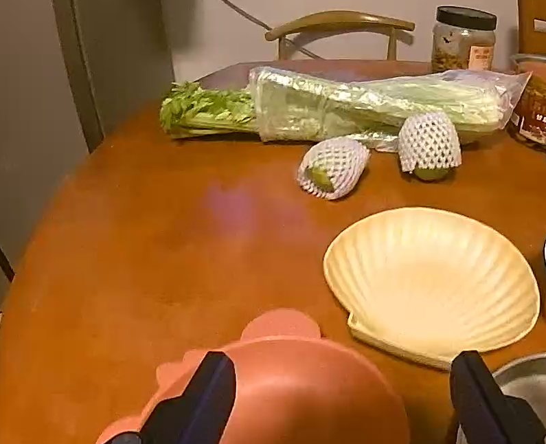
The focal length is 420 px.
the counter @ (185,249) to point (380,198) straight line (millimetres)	185
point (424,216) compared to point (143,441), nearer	point (143,441)
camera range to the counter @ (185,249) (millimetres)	356
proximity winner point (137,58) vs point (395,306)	point (395,306)
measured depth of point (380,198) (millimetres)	389
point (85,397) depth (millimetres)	248
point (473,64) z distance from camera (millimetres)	532
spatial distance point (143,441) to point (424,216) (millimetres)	290
